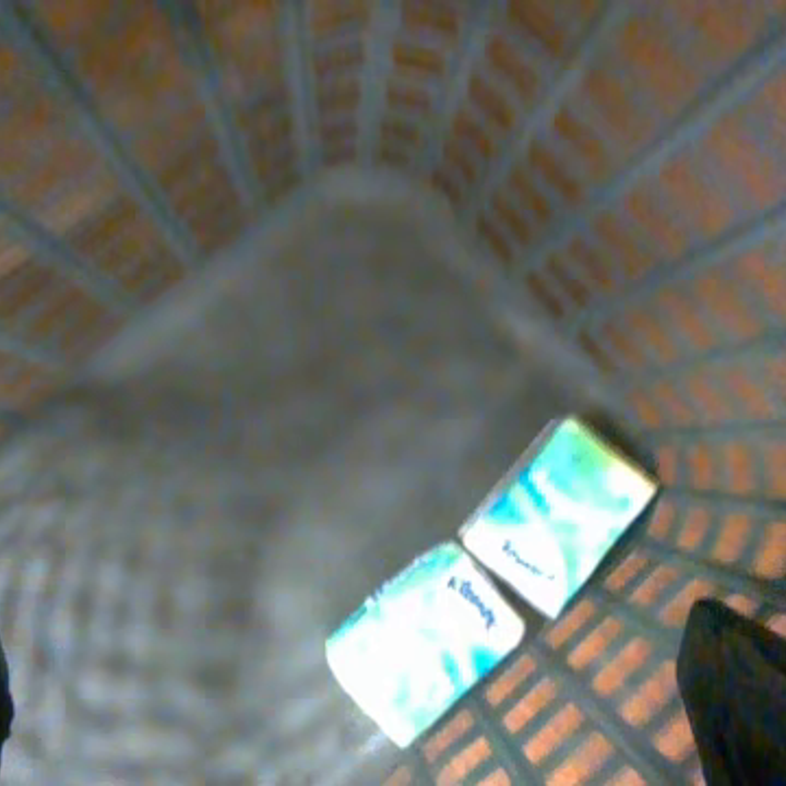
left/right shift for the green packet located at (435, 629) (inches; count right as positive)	1.6
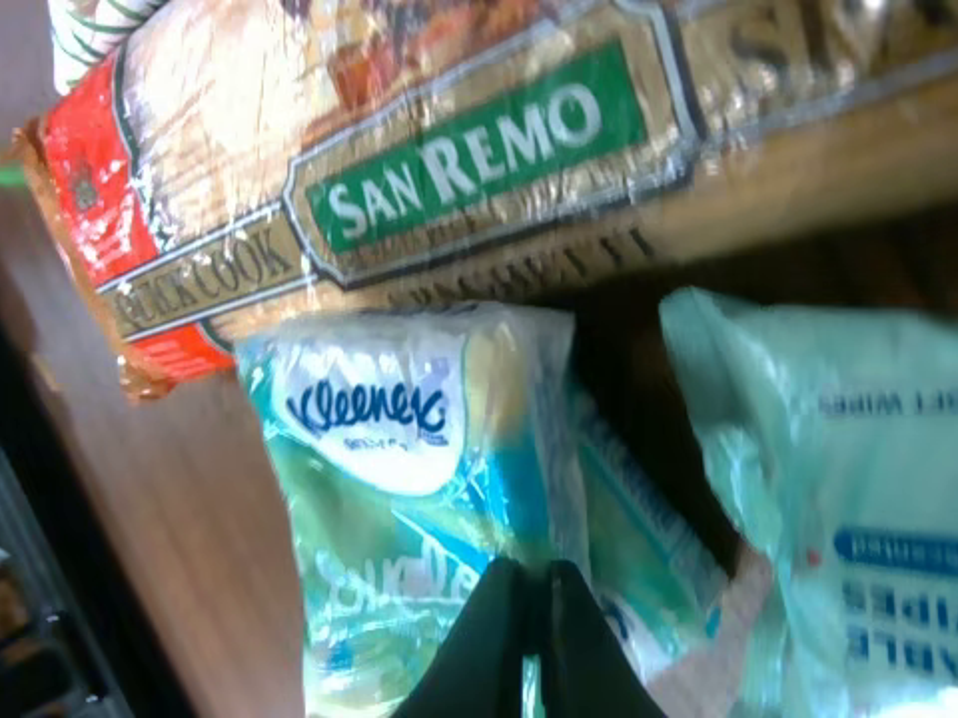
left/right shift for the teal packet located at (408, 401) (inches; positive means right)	-0.7
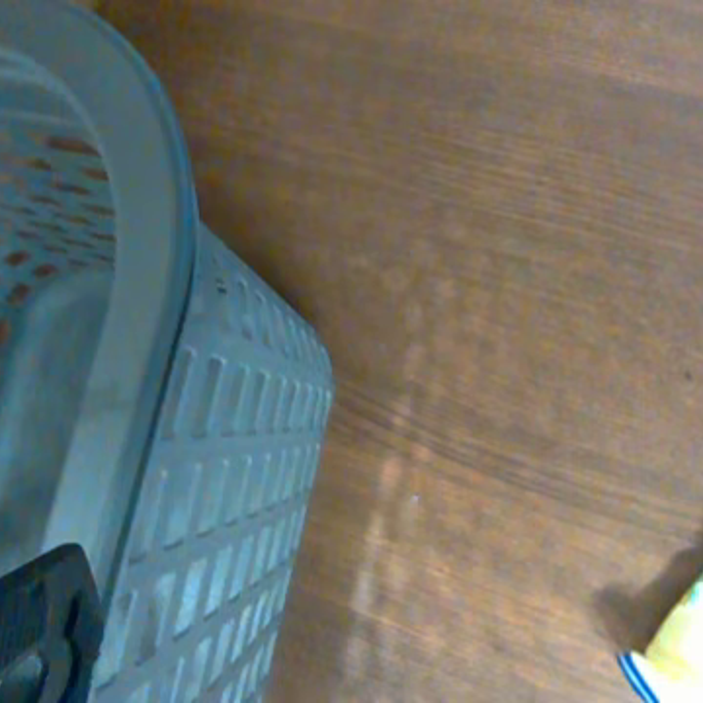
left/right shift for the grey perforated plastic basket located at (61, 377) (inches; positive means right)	-9.6
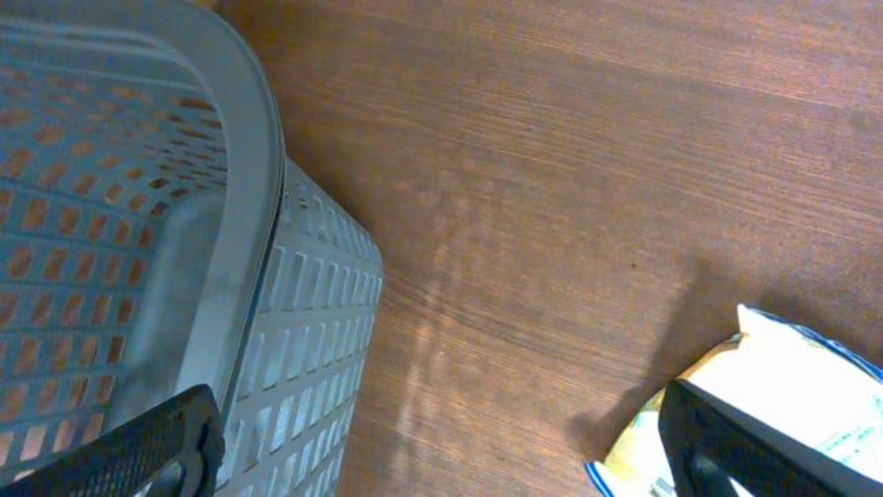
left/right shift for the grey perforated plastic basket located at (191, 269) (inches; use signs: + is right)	-9.7
